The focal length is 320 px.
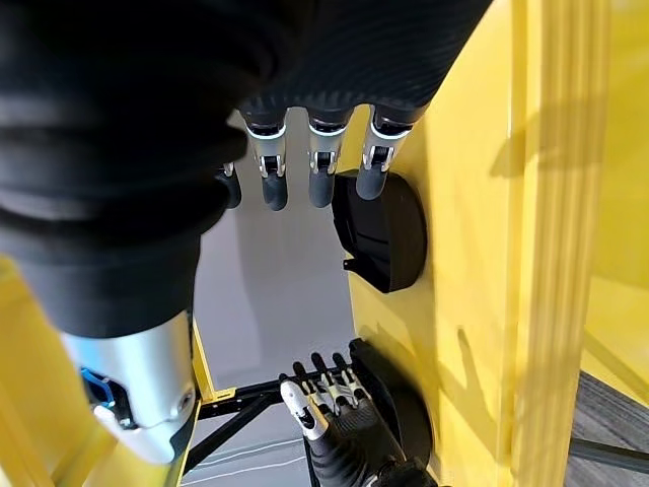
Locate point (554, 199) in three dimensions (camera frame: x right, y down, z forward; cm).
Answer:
(13.0, -3.2, 17.0)

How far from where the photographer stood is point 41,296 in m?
0.059

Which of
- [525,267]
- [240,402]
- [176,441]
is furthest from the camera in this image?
[240,402]

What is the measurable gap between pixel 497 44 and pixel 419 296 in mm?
226

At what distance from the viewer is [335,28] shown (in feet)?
0.205

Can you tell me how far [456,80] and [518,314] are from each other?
5.98 inches

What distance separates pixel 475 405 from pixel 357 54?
28.3cm

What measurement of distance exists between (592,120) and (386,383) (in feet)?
1.134

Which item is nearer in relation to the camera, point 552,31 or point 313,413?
point 552,31

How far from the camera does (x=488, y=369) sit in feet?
0.765

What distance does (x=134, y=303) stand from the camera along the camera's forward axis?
0.206 ft

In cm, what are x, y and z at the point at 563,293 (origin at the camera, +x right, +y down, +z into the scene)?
(14.8, 2.0, 18.7)

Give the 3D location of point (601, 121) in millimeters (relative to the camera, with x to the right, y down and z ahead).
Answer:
(149, -70, 161)

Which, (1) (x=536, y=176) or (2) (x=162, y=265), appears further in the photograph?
(1) (x=536, y=176)

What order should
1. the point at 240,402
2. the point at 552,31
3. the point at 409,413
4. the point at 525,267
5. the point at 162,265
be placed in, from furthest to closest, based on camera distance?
the point at 240,402, the point at 409,413, the point at 525,267, the point at 552,31, the point at 162,265

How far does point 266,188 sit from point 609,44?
0.182 metres

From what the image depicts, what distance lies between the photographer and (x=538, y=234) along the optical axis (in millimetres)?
174

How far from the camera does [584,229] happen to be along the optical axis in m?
0.177

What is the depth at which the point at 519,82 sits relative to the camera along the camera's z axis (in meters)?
0.162

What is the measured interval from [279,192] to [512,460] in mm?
247

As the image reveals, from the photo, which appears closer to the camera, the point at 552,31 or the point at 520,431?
the point at 552,31

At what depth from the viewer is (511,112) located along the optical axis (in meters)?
0.168

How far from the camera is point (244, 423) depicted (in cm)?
62.9
